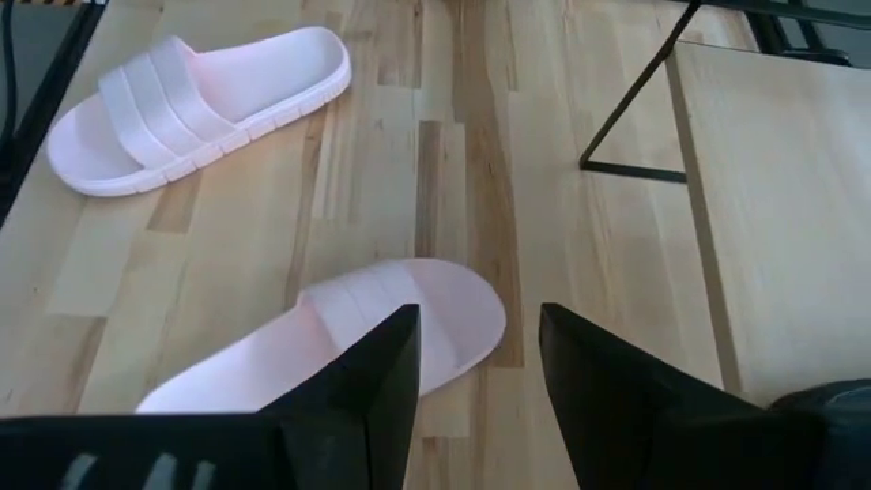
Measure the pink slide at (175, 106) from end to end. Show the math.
Real span ≈ 24.9 cm
Endpoints: (55, 168), (328, 30)
Apparent span = √((328 - 55)² + (168 - 30)²) = 306 px
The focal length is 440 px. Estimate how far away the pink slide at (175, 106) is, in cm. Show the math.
Distance = focal length × real span / apparent span = 440 × 24.9 / 306 = 35.8 cm
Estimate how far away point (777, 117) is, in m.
0.273
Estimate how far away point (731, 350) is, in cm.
20.9
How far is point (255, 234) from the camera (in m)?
0.354
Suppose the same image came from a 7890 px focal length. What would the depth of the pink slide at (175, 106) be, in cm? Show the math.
Distance = focal length × real span / apparent span = 7890 × 24.9 / 306 = 642.0 cm
